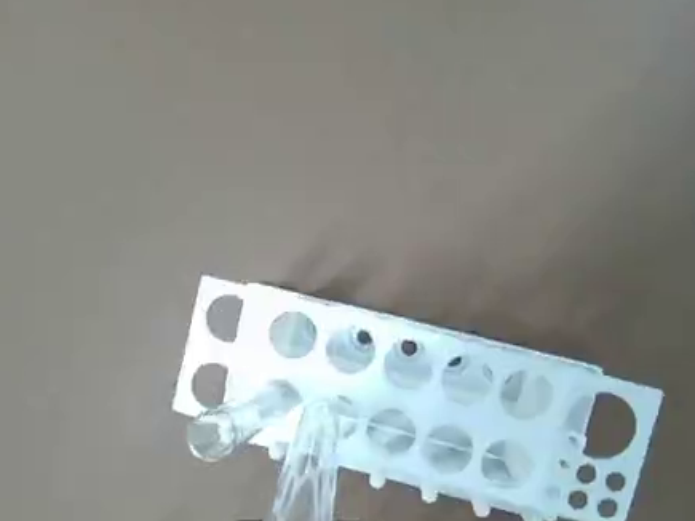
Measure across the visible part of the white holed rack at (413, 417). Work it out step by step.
Real span ≈ 22.2 cm
Edge pixels: (183, 361), (643, 463)
Span in pixels = √((643 − 183)² + (463 − 361)²) = 471 px
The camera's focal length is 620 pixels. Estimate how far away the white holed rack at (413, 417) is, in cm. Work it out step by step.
Distance = focal length × real span / span in pixels = 620 × 22.2 / 471 = 29.2 cm
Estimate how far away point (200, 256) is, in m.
0.397
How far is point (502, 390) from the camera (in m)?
0.288
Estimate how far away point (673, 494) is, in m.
0.377
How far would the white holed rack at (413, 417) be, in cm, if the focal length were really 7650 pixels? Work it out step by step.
Distance = focal length × real span / span in pixels = 7650 × 22.2 / 471 = 360.6 cm
